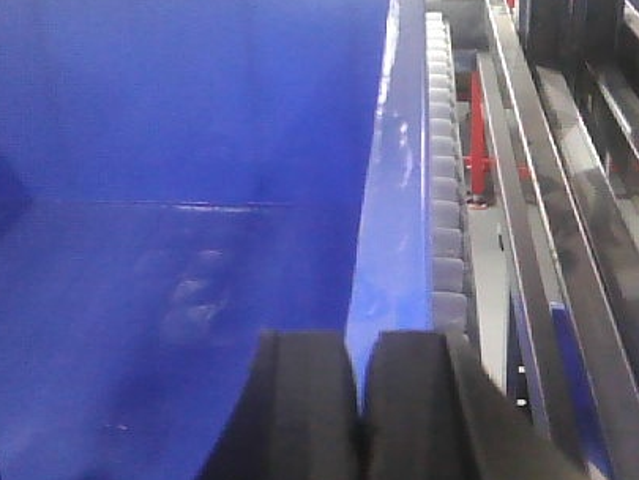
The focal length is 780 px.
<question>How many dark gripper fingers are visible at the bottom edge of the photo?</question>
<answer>Two dark gripper fingers are visible at the bottom edge.</answer>
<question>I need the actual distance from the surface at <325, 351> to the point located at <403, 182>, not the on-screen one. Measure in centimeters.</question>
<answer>12.9 cm</answer>
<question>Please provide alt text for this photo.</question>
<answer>Dark gripper fingers are positioned over the wall of a blue container, beside a row of grey rollers and metal rails.</answer>
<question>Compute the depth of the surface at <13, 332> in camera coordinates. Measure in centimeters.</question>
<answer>44.7 cm</answer>
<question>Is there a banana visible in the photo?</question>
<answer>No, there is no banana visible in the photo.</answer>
